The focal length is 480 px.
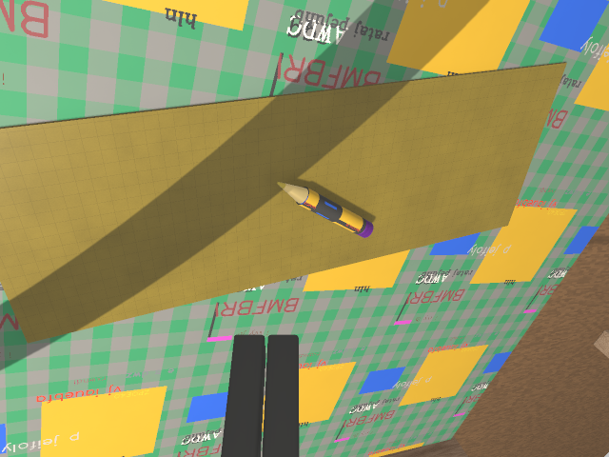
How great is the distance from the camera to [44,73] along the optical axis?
324mm

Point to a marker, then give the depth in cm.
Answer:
[328, 209], 46.6 cm

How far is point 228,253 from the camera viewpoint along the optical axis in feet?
1.549

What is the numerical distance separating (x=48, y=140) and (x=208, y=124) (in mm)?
118

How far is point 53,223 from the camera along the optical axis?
1.259 feet

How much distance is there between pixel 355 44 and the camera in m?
0.402

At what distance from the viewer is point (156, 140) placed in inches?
14.89

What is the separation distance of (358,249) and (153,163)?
0.250m

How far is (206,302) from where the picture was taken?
0.501 metres

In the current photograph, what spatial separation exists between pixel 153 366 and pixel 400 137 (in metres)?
0.354

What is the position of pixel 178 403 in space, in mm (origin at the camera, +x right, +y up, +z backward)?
(-151, -209, -577)

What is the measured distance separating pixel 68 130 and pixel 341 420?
59.4 cm

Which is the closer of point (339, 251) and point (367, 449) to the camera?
point (339, 251)

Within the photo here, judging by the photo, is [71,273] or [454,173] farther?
[454,173]

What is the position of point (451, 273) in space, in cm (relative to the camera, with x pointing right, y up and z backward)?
(19.4, -6.0, -64.3)

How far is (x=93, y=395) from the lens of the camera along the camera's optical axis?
20.25 inches

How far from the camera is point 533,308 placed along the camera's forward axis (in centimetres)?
78.9

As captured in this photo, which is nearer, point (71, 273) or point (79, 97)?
point (79, 97)
